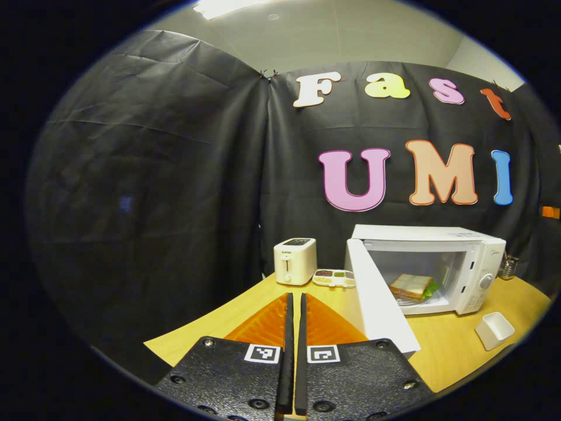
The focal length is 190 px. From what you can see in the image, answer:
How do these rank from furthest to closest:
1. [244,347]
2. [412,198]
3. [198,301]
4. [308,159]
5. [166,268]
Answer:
[308,159], [412,198], [198,301], [166,268], [244,347]

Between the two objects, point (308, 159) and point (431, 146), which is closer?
point (431, 146)

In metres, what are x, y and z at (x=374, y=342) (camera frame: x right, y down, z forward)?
(0.041, 0.069, 0.057)

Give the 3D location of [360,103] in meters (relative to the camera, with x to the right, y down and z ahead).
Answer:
(0.347, -0.554, 0.658)

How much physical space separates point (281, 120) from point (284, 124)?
0.125ft

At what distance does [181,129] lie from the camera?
0.50 meters

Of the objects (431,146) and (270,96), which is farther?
(270,96)

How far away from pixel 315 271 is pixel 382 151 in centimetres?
59.5

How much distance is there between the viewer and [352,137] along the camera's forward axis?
0.69 meters

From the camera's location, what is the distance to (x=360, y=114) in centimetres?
66.2

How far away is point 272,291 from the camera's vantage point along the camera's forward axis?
20.33 inches

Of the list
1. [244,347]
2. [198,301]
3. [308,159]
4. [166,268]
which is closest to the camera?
[244,347]

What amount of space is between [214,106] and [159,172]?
38.8 cm

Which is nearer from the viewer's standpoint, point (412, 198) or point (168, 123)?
point (168, 123)

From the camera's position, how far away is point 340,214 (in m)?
0.73

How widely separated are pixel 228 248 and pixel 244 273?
15.5cm

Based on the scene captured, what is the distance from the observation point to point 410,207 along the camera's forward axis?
58.8cm

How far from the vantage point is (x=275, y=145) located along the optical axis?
869mm

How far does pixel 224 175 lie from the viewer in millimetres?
662

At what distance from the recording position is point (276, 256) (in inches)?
22.84

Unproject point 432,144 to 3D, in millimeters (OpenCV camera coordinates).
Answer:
(588, -305, 512)

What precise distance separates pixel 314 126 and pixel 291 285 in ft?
2.48

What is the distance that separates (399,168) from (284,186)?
505 millimetres
